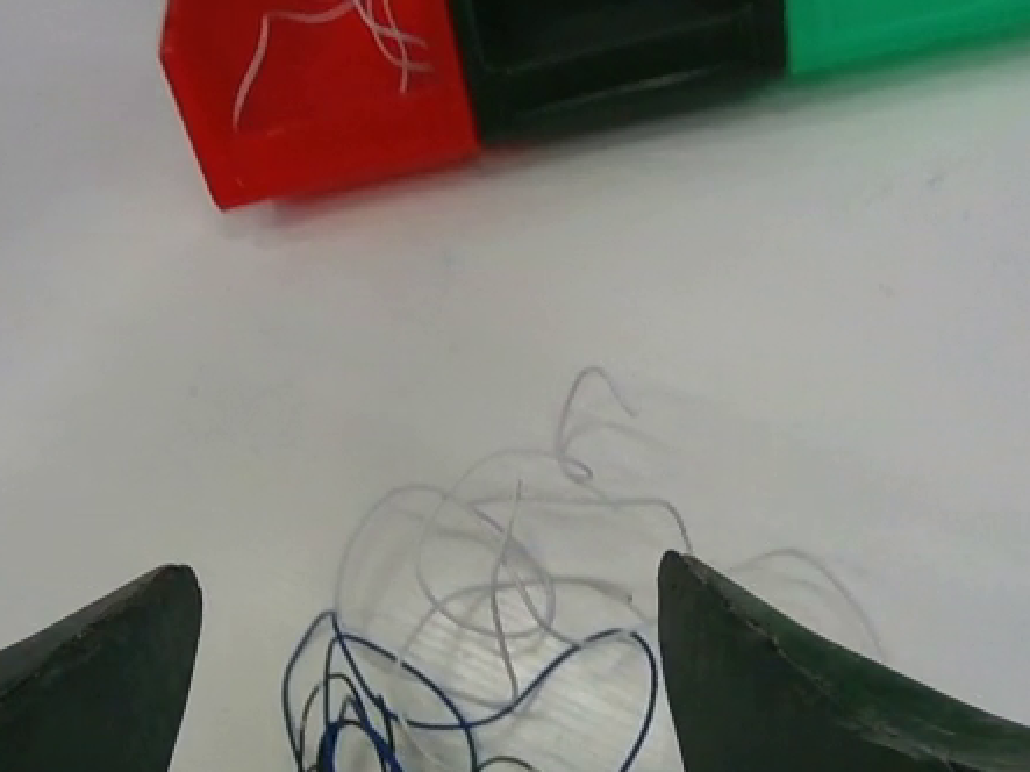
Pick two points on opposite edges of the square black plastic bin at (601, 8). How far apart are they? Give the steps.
Real span ≈ 12.1 cm
Edges: (453, 20), (781, 7)
Span in pixels = √((781 − 453)² + (20 − 7)²) = 328 px
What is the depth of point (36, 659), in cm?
10.0
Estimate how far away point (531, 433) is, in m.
0.345
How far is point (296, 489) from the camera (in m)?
0.365
